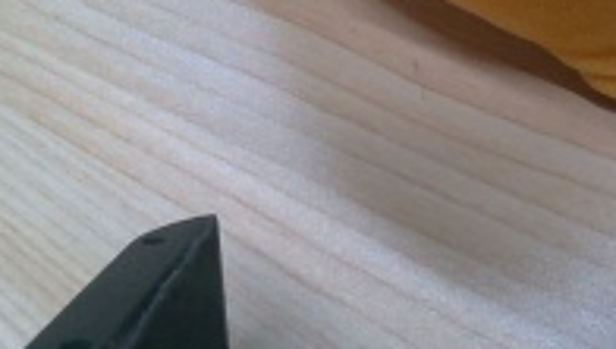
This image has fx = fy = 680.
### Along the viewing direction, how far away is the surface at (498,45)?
13.4 cm

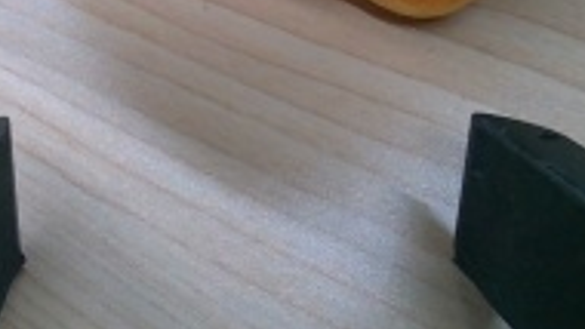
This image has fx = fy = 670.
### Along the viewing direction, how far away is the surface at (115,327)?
10.0 cm

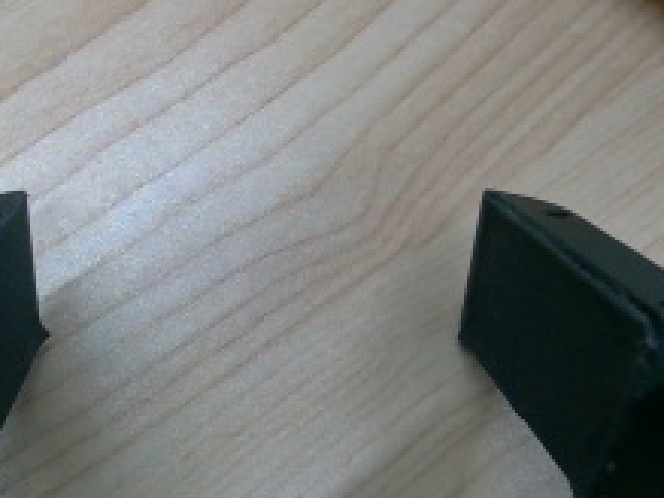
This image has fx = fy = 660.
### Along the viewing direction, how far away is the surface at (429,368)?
10.7 cm

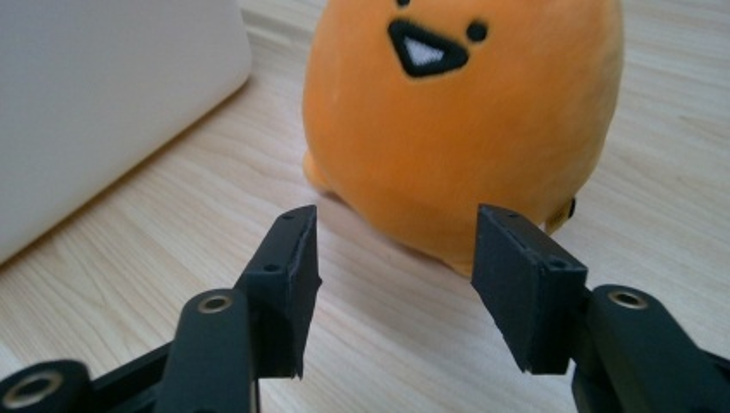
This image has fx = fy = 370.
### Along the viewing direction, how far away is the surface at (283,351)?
7.4 cm

